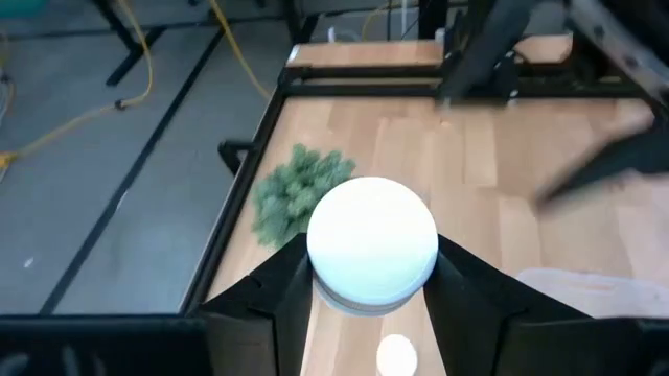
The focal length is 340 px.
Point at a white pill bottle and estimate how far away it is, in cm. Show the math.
Location: (373, 242)
Endpoints: (372, 177), (372, 315)
Size in pixels = 315 − 177 = 138 px
Physical size ≈ 3.9 cm
Distance = focal length × physical size / size in pixels = 340 × 3.9 / 138 = 9.6 cm
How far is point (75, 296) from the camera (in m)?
1.596
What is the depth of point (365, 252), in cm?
9.0
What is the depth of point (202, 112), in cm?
225.5
